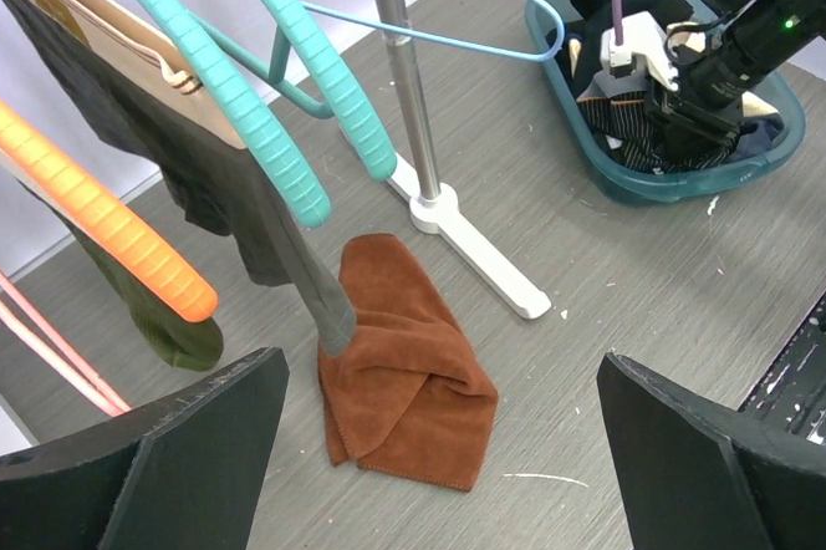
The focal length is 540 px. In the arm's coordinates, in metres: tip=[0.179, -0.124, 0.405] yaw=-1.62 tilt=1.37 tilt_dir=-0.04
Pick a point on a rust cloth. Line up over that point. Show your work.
Rust cloth: pixel (412, 372)
Where the gripper would land: (468, 523)
Gap right in the image ≈ -0.051 m
Gap up in the image ≈ 0.132 m
Image right, in the arm's axes = (cos(yaw), sin(yaw)) = (cos(-1.62), sin(-1.62)) = (-0.049, -0.999)
Image up, in the arm's axes = (-sin(yaw), cos(yaw)) = (0.999, -0.049)
Move = gap right × image right + gap up × image up = -0.051 × (-0.049, -0.999) + 0.132 × (0.999, -0.049) = (0.134, 0.044) m
Target = tip + move = (0.179, -0.124) + (0.134, 0.044) = (0.313, -0.080) m
Length of the move = √(0.134² + 0.044²) = 0.141 m
Lined up already (within 0.02 m)? 0.141 ≥ 0.02, so no
